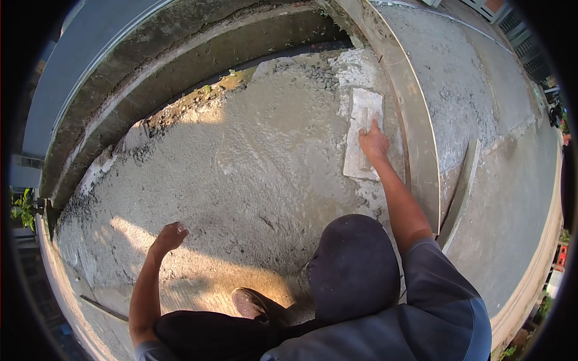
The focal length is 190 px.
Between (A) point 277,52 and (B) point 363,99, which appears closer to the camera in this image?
(B) point 363,99

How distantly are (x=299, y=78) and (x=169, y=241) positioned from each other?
70.9 cm

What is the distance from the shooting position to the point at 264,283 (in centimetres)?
59.2

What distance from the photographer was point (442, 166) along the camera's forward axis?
0.584 meters

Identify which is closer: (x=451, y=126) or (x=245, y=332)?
(x=245, y=332)

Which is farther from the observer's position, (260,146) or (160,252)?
(260,146)

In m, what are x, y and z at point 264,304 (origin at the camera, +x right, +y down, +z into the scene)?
(-0.108, 0.423, 0.567)

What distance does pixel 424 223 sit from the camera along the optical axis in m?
0.342

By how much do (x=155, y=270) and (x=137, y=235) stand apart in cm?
50.6

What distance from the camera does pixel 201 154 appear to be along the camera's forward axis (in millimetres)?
620

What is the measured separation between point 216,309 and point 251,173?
0.575 metres

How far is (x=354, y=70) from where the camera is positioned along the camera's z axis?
594 millimetres

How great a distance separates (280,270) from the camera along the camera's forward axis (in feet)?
1.962

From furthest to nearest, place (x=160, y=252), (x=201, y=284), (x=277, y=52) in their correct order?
(x=277, y=52) > (x=201, y=284) > (x=160, y=252)

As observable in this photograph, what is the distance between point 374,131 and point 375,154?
0.072m

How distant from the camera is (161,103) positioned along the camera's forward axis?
1.064 meters

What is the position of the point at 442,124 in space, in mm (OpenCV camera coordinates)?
(611, -261, 546)

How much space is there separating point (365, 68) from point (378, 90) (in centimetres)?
11.1

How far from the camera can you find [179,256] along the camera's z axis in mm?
605

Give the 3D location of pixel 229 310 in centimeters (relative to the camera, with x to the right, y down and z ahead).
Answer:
(-25.9, 49.3, 58.9)

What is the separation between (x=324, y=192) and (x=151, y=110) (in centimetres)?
148.1

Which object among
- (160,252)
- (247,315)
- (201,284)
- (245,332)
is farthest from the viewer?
(201,284)

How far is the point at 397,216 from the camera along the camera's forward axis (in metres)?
0.397
